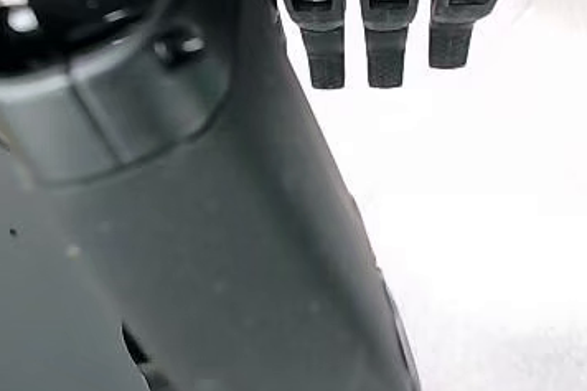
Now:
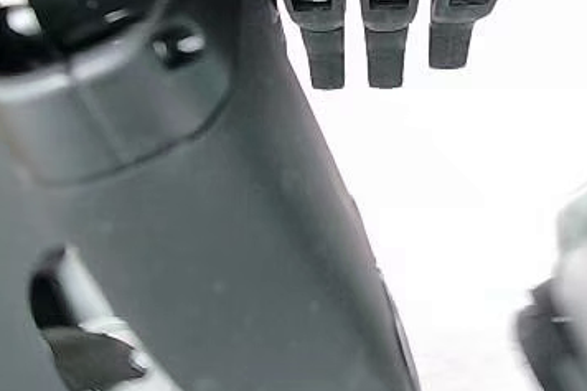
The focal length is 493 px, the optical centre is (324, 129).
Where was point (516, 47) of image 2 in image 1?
[546, 70]
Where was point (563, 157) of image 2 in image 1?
out of view
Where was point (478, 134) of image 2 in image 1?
[521, 151]
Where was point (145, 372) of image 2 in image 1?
out of view
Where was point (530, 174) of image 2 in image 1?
[574, 182]
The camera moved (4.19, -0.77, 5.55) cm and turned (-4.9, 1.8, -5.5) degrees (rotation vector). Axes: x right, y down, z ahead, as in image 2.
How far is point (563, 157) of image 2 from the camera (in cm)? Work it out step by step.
Match in image 1: out of view, so can't triangulate
Depth ~ 42.7 cm
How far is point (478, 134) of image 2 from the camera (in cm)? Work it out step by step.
Match in image 1: (521, 151)
Lens distortion: small
Without the rotation = (521, 151) rotated by (4.9, -1.8, 5.5) degrees = (502, 127)
Shift in x = 502 - 478 = 24 px
Pixels from centre = 502 - 324 = 178 px
Depth = (focal length * move right - pixels from centre * move ahead) / shift = (493 * 4.19 - 178 * 5.55) / 24 = (2065.67 - 987.9) / 24 = 1077.77 / 24 = 44.9 cm
